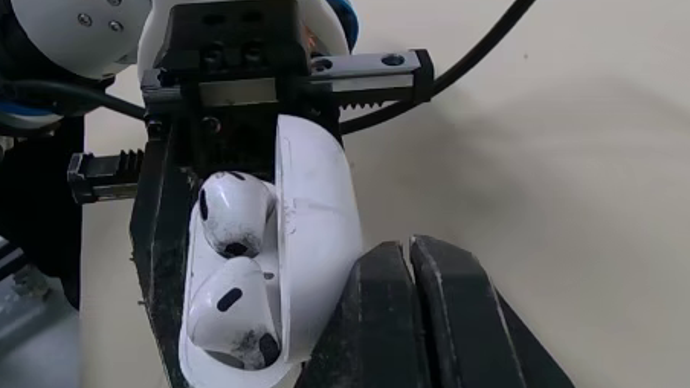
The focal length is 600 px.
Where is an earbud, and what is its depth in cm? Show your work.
Position in the image: (229, 320)
Edges: (218, 271), (240, 364)
Size in the image = √((240 - 218)² + (364 - 271)²) = 96 px
Physical size ≈ 1.5 cm
Distance = focal length · physical size / size in the image = 600 · 1.5 / 96 = 9.4 cm
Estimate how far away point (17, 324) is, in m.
1.328
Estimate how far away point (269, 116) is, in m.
0.158
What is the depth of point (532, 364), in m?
0.066
